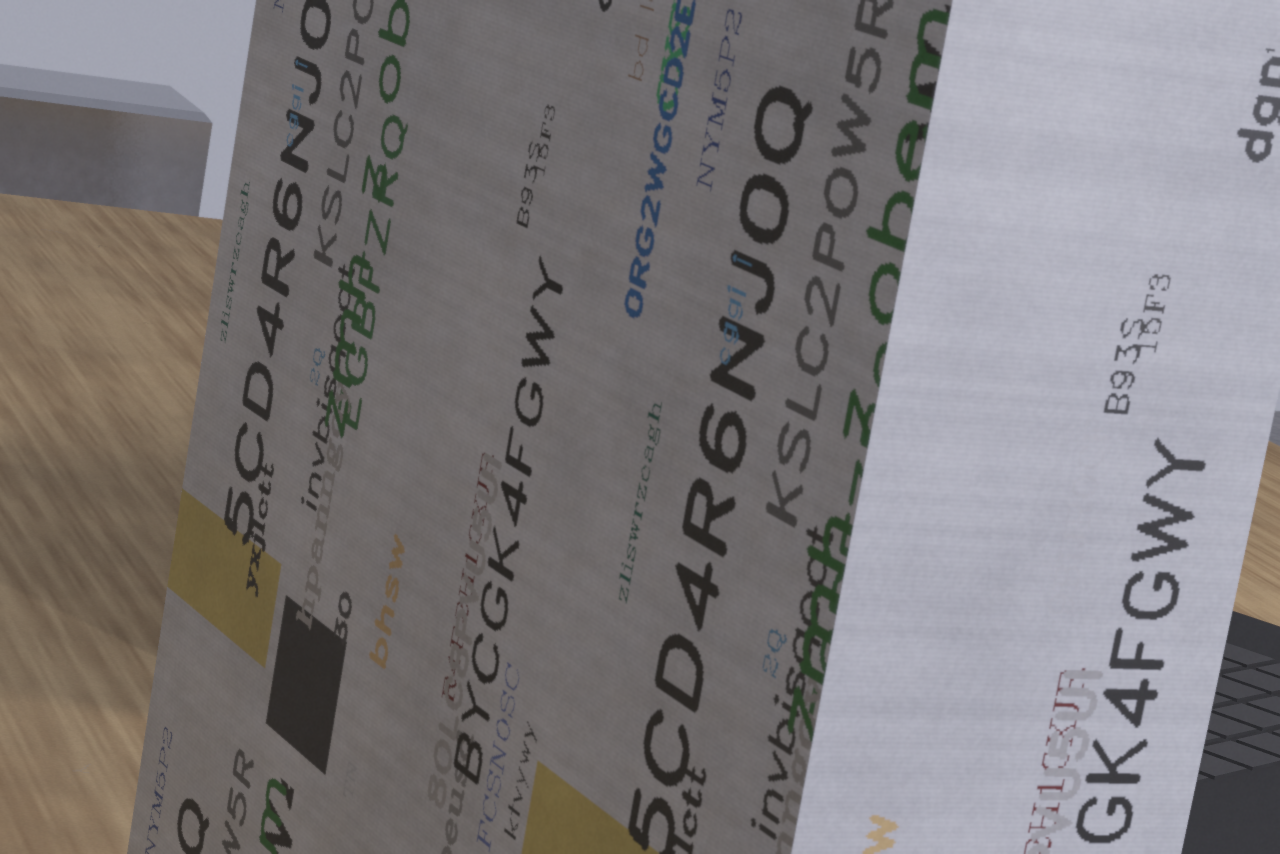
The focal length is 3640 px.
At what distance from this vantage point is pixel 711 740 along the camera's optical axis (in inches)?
17.22

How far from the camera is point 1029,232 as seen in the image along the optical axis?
41.3 centimetres

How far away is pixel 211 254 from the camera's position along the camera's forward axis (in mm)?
1476

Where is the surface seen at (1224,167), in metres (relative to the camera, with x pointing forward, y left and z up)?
(0.424, -0.068, 0.030)

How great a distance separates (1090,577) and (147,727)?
0.216 metres

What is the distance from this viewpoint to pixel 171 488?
1.074m

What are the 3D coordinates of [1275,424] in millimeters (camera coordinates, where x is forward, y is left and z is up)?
(5383, -940, 4)

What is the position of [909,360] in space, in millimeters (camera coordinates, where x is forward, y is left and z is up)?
(410, -30, 7)

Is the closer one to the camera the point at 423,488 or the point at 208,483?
the point at 423,488

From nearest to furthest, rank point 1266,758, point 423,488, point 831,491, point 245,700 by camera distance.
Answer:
point 831,491 < point 423,488 < point 245,700 < point 1266,758

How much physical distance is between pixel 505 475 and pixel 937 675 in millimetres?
87

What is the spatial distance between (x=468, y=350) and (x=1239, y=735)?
0.500m

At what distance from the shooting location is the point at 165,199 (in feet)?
5.806

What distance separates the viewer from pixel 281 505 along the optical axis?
21.80 inches

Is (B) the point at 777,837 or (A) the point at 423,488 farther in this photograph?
(A) the point at 423,488

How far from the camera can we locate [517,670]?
48.3cm

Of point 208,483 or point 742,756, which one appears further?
point 208,483

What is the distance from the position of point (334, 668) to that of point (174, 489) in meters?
0.548

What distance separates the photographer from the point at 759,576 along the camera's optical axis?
43.0cm

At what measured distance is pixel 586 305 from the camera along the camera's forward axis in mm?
471

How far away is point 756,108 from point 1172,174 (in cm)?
5.1

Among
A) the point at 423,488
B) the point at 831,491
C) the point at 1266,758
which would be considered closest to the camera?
the point at 831,491
